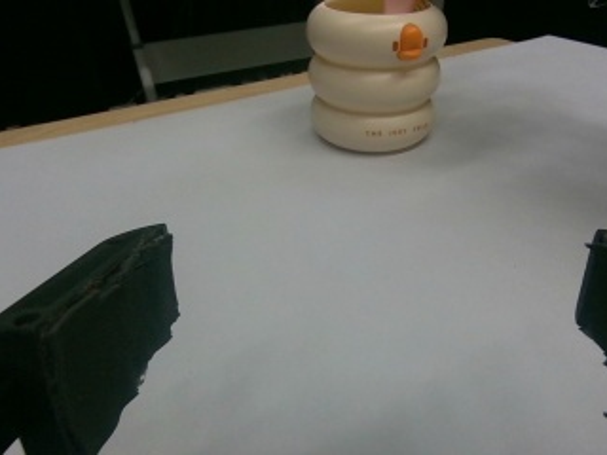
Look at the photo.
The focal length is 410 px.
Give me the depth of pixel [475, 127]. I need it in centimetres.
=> Maybe 35.0 centimetres.
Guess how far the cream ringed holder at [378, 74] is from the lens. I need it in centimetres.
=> I'd say 27.9 centimetres.
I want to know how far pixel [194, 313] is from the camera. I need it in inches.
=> 7.9 inches from the camera.
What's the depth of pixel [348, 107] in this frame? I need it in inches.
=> Somewhere near 11.7 inches.
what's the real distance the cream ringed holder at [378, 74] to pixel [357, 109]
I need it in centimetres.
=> Just about 2.8 centimetres.
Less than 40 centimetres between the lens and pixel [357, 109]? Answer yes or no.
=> yes
